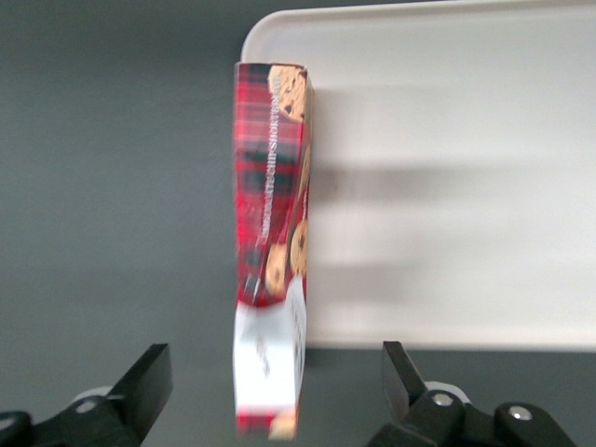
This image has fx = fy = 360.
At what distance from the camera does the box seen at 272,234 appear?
19.3 cm
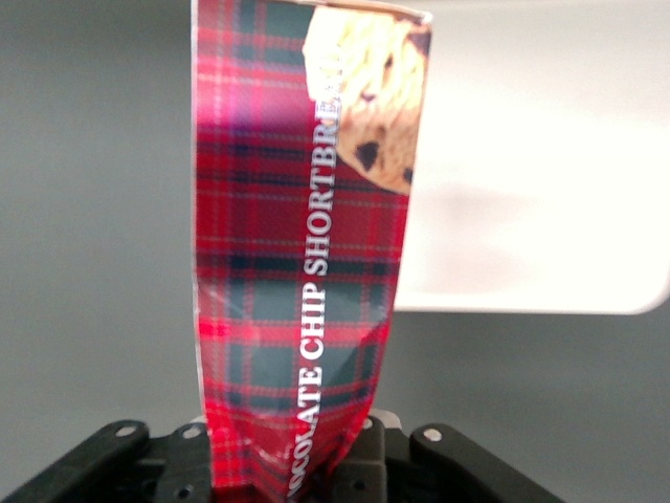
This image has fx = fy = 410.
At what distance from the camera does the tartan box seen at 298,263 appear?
7.9 cm
